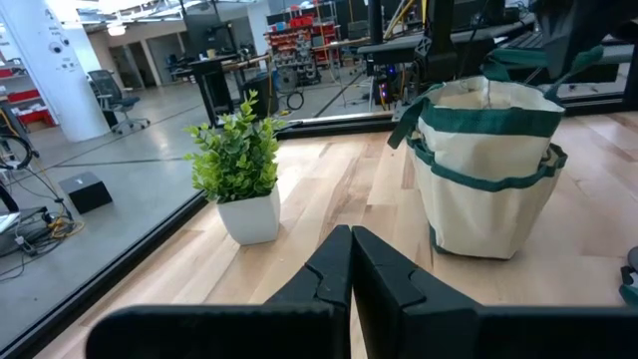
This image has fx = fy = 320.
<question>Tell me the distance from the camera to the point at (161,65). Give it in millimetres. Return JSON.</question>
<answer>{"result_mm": 4378}</answer>
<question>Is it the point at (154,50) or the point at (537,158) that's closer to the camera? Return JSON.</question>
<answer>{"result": "point at (537,158)"}</answer>
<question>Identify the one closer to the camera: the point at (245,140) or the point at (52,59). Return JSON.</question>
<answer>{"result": "point at (245,140)"}</answer>
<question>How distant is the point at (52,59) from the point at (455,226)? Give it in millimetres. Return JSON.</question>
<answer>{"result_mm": 4521}</answer>
